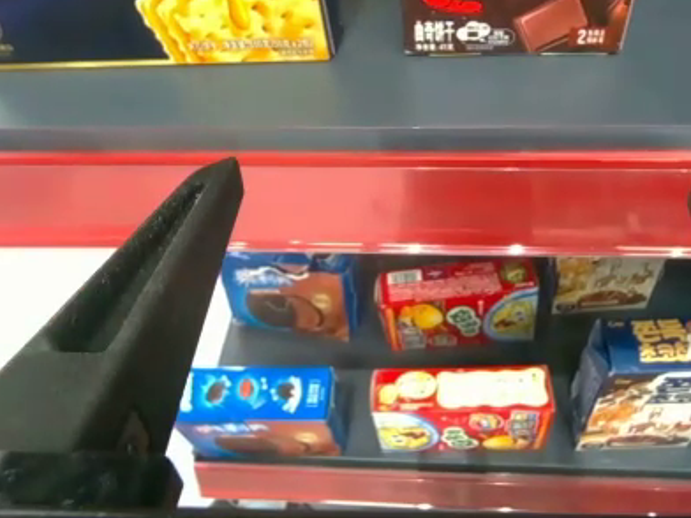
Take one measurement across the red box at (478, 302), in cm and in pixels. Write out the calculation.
Real size ~ 13.7 cm
Endpoints: (380, 310), (537, 298)
Apparent size = sqrt((537 - 380)**2 + (310 - 298)**2) = 157 px
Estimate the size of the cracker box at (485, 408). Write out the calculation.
Real size ~ 13.8 cm
Endpoints: (372, 411), (554, 407)
Apparent size = sqrt((554 - 372)**2 + (411 - 407)**2) = 182 px
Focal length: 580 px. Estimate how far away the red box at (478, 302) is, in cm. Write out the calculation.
Depth = focal length * real size / apparent size = 580 * 13.7 / 157 = 50.6 cm
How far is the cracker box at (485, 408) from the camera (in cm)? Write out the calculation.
Depth = focal length * real size / apparent size = 580 * 13.8 / 182 = 44.0 cm
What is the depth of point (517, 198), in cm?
20.0
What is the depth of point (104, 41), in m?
0.228
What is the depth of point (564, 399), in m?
0.505
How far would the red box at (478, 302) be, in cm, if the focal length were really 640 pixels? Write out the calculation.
Depth = focal length * real size / apparent size = 640 * 13.7 / 157 = 55.8 cm
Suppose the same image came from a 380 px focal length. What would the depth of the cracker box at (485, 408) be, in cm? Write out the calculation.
Depth = focal length * real size / apparent size = 380 * 13.8 / 182 = 28.8 cm
